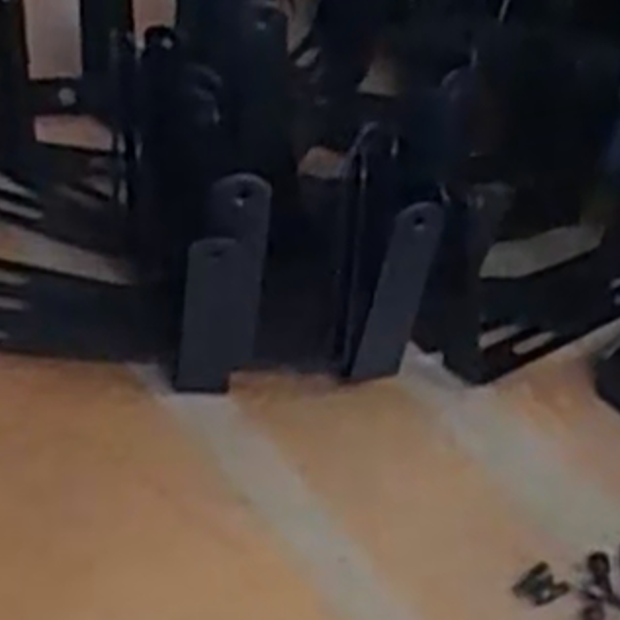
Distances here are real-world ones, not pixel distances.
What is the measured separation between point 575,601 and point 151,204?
22.6 cm

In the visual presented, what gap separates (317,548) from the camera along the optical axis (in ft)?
1.52

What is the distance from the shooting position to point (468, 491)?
49.6 cm

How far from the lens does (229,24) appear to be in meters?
0.55

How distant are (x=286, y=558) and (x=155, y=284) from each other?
0.434 feet

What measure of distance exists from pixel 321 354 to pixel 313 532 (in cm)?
8.0

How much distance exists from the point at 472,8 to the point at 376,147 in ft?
0.63

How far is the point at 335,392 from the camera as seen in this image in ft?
1.70

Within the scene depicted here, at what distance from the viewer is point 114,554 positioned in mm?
447

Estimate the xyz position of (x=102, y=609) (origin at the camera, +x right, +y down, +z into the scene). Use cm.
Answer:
(-6.4, 9.2, 43.1)

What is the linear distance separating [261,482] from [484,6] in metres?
0.27

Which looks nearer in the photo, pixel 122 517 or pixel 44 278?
pixel 122 517

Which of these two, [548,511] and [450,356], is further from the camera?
[450,356]

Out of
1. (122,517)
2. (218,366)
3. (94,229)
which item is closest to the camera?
(122,517)

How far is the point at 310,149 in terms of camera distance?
2.052ft

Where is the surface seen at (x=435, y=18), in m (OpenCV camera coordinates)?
(0.057, -0.133, 0.649)

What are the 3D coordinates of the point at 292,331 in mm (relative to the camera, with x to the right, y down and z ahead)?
(-7, 8, 532)

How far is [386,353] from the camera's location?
1.677 feet

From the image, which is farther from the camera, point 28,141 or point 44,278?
point 28,141

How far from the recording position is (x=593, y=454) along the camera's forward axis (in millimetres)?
518

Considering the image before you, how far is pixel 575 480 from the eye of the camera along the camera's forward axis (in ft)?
1.67

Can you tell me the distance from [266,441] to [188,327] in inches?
1.92

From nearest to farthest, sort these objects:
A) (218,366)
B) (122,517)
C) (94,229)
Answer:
(122,517) → (218,366) → (94,229)
